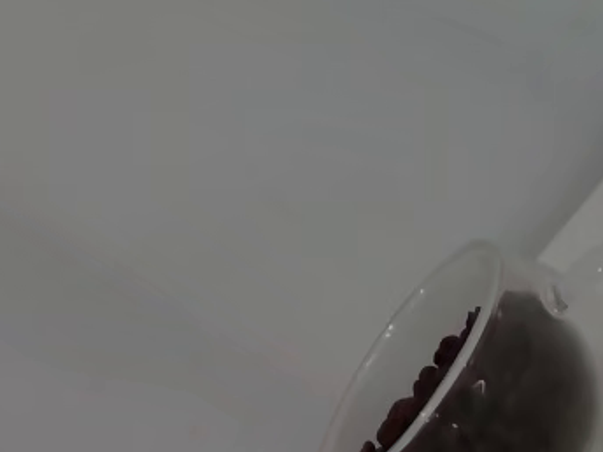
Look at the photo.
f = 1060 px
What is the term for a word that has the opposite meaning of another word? Such a word is called an antonym.
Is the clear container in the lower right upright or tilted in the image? Tilted in the image
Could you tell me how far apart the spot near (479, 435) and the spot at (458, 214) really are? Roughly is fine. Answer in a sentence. That's roughly 240 mm.
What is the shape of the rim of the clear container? Rounded and curved
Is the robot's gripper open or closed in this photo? This cannot be determined, as no gripper fingers are clearly visible in the photo.
